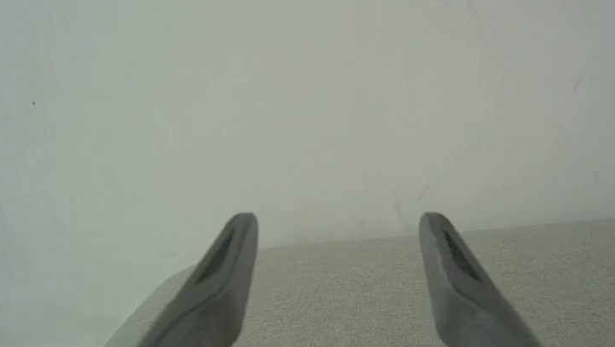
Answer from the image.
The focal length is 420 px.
Tell me which of pixel <414, 144> and pixel <321, 276> sits nearer to the lens.
pixel <321, 276>
Is pixel <345, 256> less than 0.3 meters from the camera?
no
Let me check the distance from pixel <414, 144> to pixel <614, 142>. Report lengths in metres.
around 0.255 meters
i need the depth for pixel <614, 142>
Report lengths in metres.
around 0.488 meters
From this vantage point, how far off is pixel <224, 92>? Report lengths in metres.
around 0.589 meters
How far off is pixel <140, 120> from whoever took this picture? Report lengths in metres.
around 0.635 meters
camera to pixel <160, 232> distance pls
Report lengths in metres.
around 0.712 meters
How far would I have to move to get from pixel <140, 120> to pixel <321, 276> in a straight line? Report lengths in metres.
around 0.379 meters
